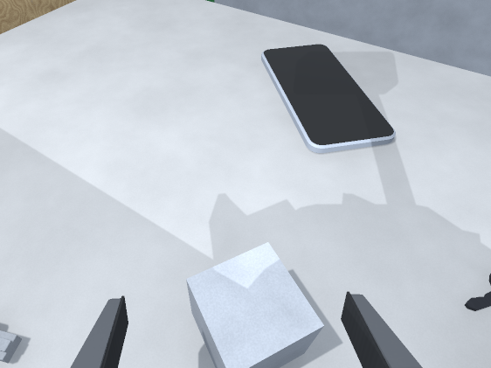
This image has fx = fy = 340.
Seen from the wrist camera, the block is offset from the fingertips by 9mm to the right.
The side of the gripper that the point at column 173, row 252 is on is the left.
With respect to the fingers, the phone is located on the right.
In end-effector coordinates, the vertical delta from the gripper's pointing axis to the block is 21mm down.
The gripper's remaining advance to be level with the phone is 205mm.
